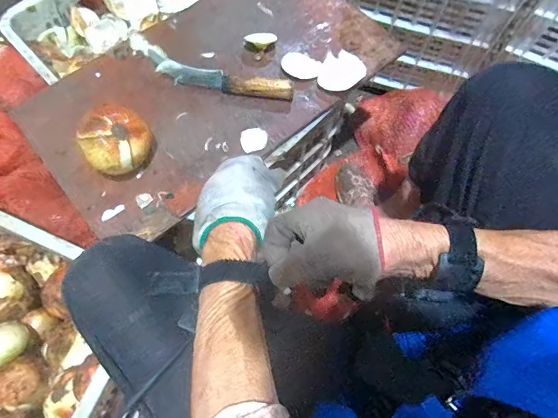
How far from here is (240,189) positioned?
1.136ft

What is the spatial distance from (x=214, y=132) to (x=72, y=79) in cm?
23.7

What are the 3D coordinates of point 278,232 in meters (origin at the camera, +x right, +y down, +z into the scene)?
(-0.001, 0.019, 0.292)

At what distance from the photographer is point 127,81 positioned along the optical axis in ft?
1.79

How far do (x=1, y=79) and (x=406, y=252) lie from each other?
0.85 m

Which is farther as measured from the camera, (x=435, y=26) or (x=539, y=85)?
(x=435, y=26)

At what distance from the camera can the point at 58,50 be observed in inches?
25.06

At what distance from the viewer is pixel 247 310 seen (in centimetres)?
27.7

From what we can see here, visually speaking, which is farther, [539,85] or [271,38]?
[271,38]

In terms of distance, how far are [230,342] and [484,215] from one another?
0.30m

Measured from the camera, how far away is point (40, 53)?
0.62 metres

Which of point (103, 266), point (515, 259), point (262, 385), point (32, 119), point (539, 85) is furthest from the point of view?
point (32, 119)

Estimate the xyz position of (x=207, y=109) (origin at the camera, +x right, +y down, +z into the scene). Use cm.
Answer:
(-10.5, -14.5, 52.8)

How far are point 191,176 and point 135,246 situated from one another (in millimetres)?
168

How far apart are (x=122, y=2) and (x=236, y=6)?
0.844 feet

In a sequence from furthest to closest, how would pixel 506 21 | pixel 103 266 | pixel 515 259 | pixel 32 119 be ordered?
1. pixel 506 21
2. pixel 32 119
3. pixel 103 266
4. pixel 515 259

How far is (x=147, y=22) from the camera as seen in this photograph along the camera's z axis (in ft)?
2.26

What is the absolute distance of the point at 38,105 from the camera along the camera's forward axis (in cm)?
53.1

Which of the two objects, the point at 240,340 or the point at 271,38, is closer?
the point at 240,340

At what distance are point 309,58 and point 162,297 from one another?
0.43 meters

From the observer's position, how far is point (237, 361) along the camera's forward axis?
24.5 centimetres

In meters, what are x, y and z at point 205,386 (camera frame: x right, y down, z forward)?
(-0.048, 0.115, 0.235)

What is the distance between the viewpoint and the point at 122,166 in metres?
0.45
